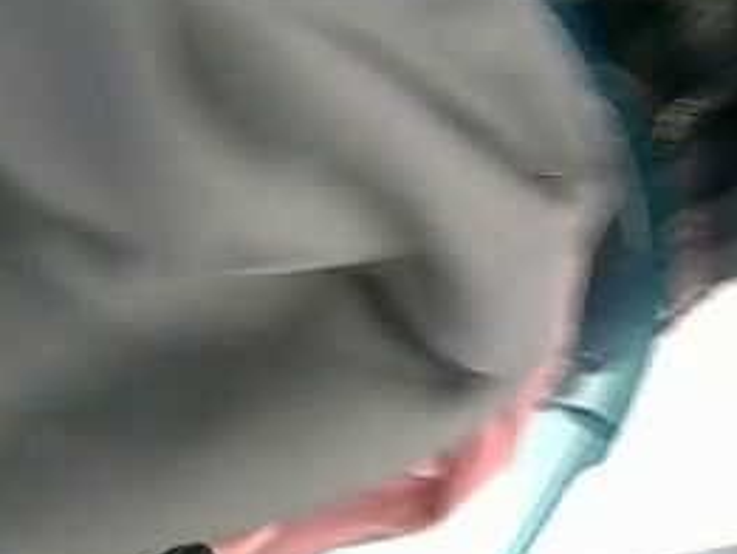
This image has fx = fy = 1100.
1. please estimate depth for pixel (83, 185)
15.8 centimetres
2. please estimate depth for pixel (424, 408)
20.5 centimetres
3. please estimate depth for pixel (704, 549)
45.2 centimetres
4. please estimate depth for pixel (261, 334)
19.6 centimetres
